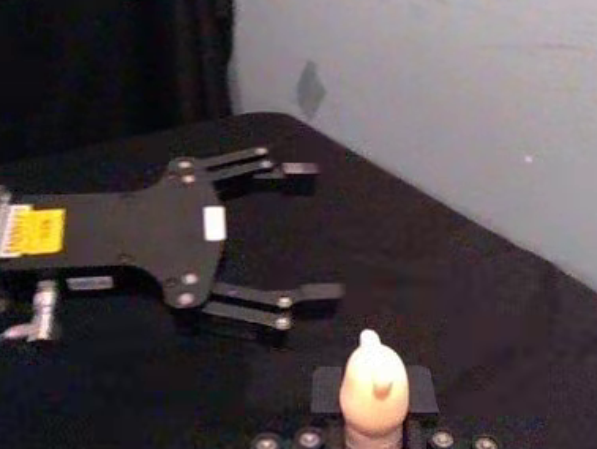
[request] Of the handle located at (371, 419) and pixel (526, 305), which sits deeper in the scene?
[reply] Measured from the camera, the farther of the handle located at (371, 419) and pixel (526, 305) is pixel (526, 305).
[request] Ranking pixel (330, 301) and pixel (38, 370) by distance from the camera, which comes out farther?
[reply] Between pixel (330, 301) and pixel (38, 370), the more distant from the lens is pixel (38, 370).
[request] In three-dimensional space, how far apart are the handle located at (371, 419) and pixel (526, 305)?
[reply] A straight line from the handle located at (371, 419) to pixel (526, 305) would be 32.9 cm long.
